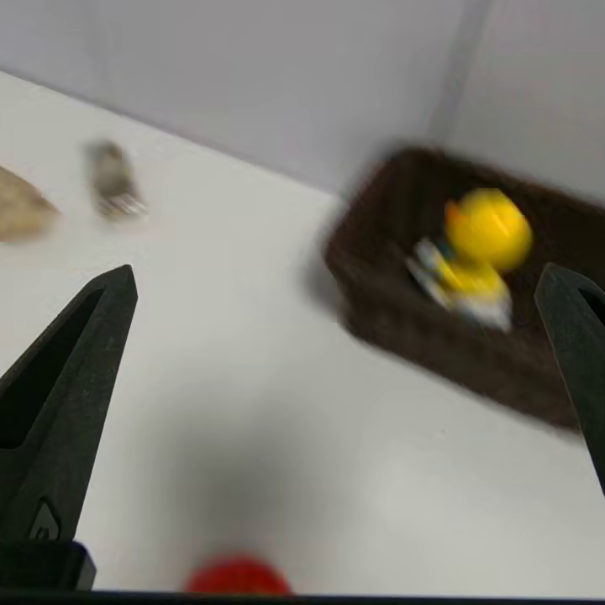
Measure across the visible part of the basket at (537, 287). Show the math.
Real span ≈ 19.7 cm
Edges: (499, 401), (569, 195)
Span in pixels = √((569 − 499)² + (401 − 195)²) = 218 px
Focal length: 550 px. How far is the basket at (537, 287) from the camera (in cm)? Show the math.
Depth = focal length × real span / span in pixels = 550 × 19.7 / 218 = 49.7 cm
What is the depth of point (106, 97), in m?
0.682
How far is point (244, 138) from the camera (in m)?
0.629
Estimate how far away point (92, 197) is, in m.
0.600
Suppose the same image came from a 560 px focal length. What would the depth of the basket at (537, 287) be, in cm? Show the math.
Depth = focal length × real span / span in pixels = 560 × 19.7 / 218 = 50.6 cm
